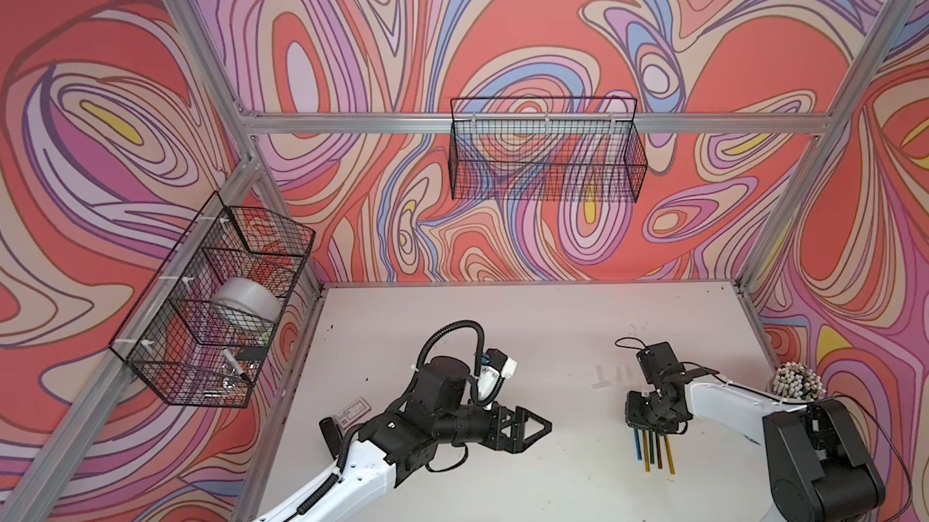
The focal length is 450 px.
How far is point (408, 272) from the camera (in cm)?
123.0
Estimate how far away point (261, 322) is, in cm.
72.5
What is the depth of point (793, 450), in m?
0.485
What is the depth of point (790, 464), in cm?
48.5
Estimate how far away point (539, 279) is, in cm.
126.0
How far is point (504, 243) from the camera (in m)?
1.173
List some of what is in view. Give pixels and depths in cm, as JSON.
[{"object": "aluminium frame corner post", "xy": [314, 280], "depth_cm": 122.3}, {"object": "silver tape roll", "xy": [253, 306], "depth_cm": 73.9}]
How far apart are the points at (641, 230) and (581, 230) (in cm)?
15.3
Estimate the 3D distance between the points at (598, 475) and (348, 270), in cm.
83.5
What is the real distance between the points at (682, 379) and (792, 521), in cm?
24.4
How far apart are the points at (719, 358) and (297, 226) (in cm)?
97.6
